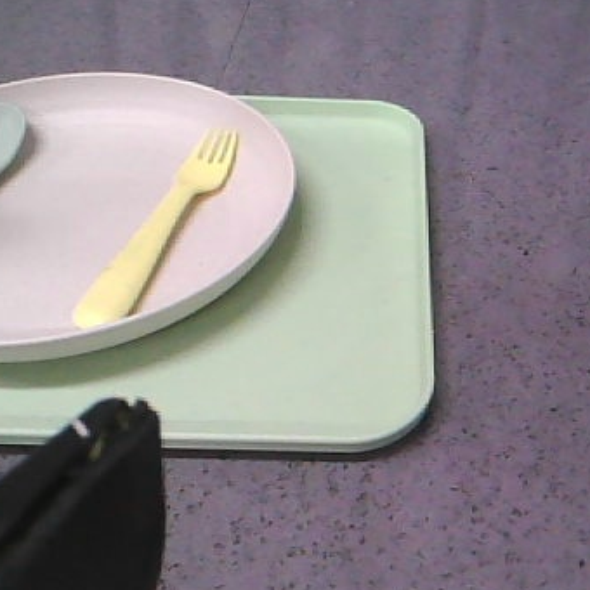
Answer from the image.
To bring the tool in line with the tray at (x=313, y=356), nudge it left.
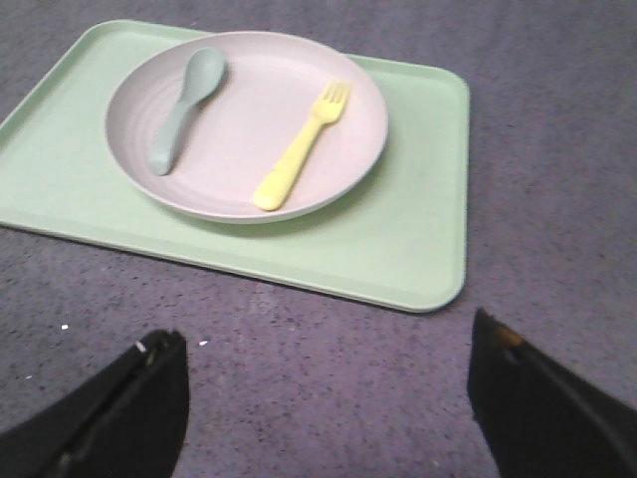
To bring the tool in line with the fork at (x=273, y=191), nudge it left.
